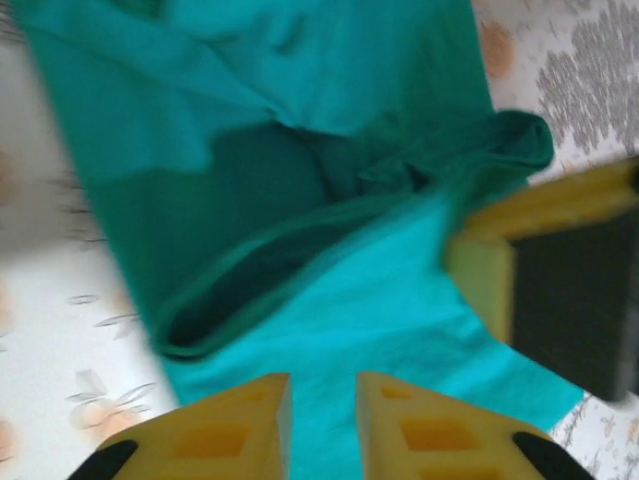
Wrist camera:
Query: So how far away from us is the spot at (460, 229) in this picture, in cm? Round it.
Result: ~16 centimetres
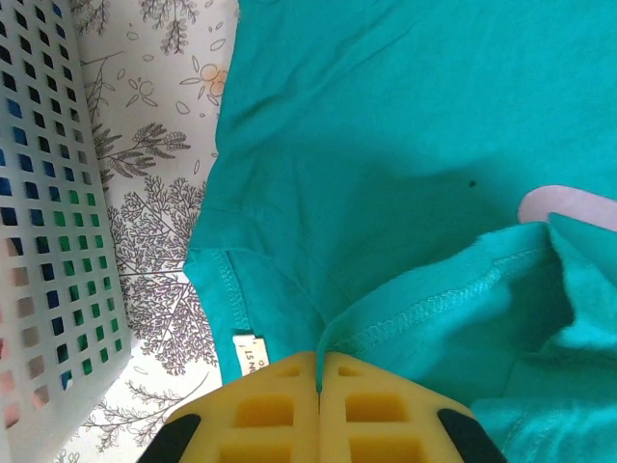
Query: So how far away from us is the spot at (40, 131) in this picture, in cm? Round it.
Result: ~16 centimetres
